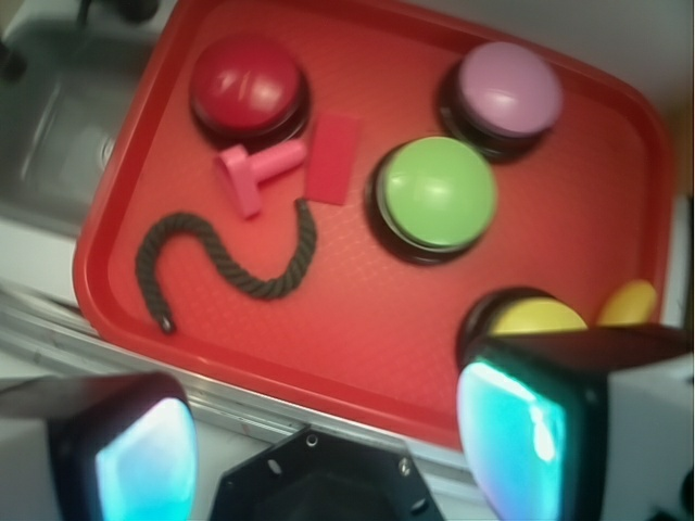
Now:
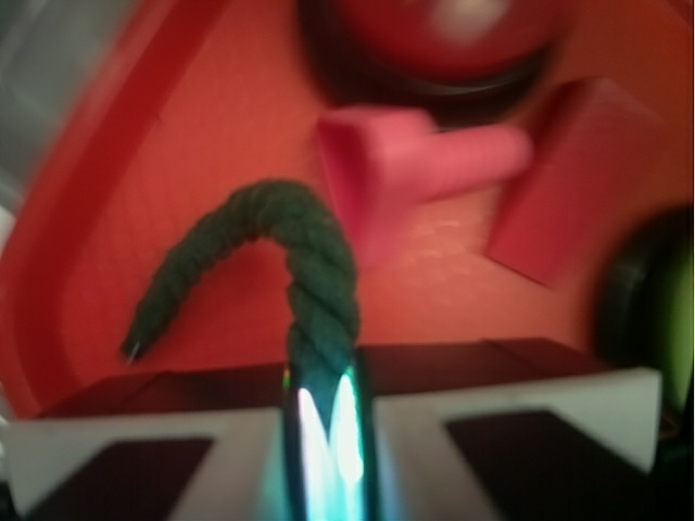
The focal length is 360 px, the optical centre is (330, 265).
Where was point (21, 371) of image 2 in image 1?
[107, 301]
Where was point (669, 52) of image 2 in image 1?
[405, 74]
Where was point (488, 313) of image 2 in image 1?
[328, 223]
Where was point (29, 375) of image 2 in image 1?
[111, 302]
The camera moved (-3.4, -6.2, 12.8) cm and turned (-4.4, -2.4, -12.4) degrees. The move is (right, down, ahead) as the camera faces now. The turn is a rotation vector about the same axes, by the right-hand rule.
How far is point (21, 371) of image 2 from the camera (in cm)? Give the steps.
In image 1: (107, 301)
Lens distortion: too large to triangulate
Depth by eye ≈ 11.2 cm
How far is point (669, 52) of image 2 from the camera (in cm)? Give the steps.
In image 1: (405, 74)
Lens distortion: too large to triangulate
Depth by eye ≈ 11.9 cm
